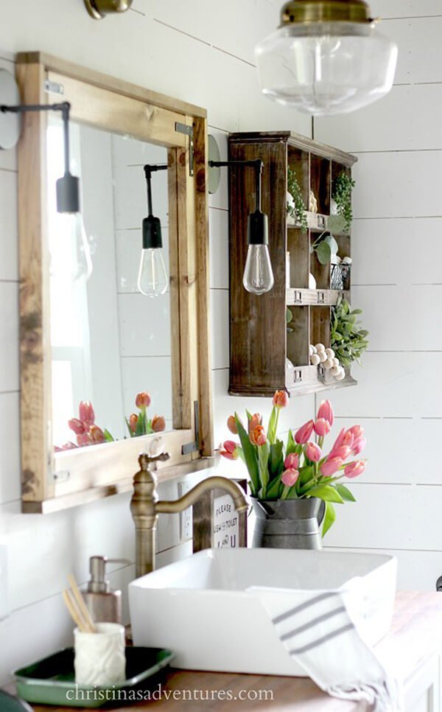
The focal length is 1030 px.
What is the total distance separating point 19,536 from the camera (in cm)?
172

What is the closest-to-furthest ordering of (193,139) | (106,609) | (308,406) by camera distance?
(106,609), (193,139), (308,406)

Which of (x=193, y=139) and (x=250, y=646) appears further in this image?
(x=193, y=139)

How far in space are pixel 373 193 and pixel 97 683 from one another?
6.67ft

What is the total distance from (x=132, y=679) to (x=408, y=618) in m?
0.75

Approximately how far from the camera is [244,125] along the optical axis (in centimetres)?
266

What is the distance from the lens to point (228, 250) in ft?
8.50

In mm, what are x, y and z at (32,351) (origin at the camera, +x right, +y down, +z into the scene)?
(-312, -8, 1703)

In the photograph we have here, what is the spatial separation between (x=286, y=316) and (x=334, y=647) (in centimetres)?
111

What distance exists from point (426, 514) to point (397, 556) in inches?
6.2

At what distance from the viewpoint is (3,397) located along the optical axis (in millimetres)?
1681

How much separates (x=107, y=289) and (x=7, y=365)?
14.0 inches

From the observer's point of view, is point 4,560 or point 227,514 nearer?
point 4,560

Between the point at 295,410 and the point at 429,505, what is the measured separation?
20.8 inches

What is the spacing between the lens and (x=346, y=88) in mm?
1510

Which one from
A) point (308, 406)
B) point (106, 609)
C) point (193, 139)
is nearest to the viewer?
point (106, 609)

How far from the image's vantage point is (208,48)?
2451 millimetres

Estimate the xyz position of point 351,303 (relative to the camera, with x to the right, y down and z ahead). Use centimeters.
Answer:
(40, -16, 321)

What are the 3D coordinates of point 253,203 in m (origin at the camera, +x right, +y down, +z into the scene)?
(0.08, -0.38, 2.56)

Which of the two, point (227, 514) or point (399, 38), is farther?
point (399, 38)

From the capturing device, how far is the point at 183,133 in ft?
7.25

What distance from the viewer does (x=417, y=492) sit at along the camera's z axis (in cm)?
317

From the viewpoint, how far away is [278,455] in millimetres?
2355
